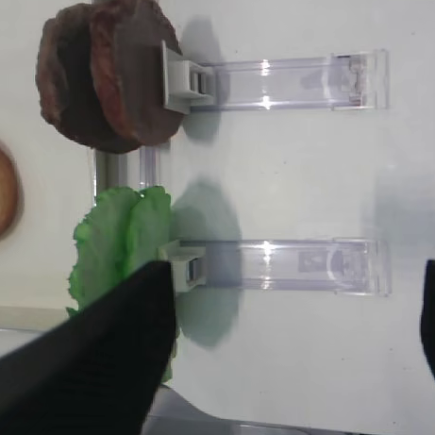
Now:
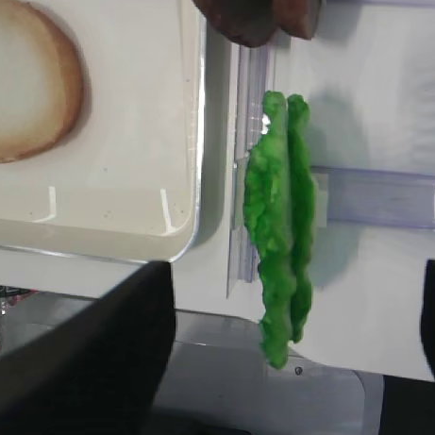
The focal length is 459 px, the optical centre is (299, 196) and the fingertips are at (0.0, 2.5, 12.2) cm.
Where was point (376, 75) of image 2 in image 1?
[237, 164]
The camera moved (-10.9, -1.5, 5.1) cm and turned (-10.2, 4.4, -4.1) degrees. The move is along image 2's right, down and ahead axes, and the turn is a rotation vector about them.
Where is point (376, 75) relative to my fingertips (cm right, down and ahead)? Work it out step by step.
In image 1: (237, 164)
Lens distortion: small
Corrected for the turn = (237, 164) rotated by (10.2, -4.4, 4.1) degrees = (204, 73)
Parallax in x = 204 − 376 = -172 px
Pixels from centre = 204 − 299 = -95 px
Depth = (focal length × move right − pixels from centre × move ahead) / parallax = (459 × (-10.9) − (-95) × 5.1) / (-172) = (-5003.1 − (-484.5)) / (-172) = -4518.6 / (-172) = 26.3 cm
Right of the camera = (x − centre x) × depth / focal length = (376 − 299) × 26.3 / 459 = 4.4 cm
Down from the camera = (y − centre y) × depth / focal length = (75 − 196) × 26.3 / 459 = -6.9 cm
From the fingertips = (right, down, depth) − fingertips = (4.4, -6.9, 26.3) − (0.0, 2.5, 12.2) = (4.4, -9.4, 14.1) cm
Between the fingers? no
